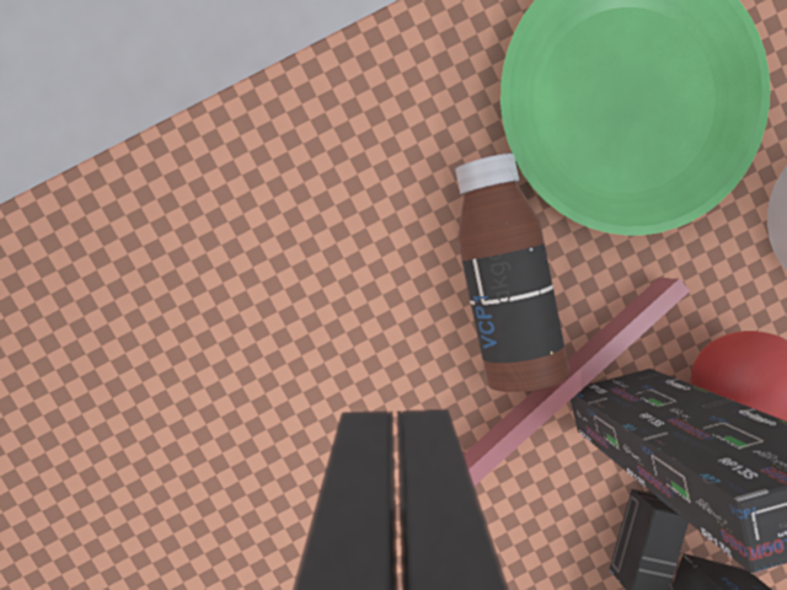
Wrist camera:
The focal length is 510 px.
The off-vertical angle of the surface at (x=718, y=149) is 66°.
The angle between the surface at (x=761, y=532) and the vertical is 90°.
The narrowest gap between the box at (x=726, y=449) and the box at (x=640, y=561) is 4.2 cm.
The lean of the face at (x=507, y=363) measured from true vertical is 52°.
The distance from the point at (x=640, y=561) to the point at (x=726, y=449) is 12.4 cm.
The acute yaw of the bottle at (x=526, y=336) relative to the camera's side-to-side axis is 78°.
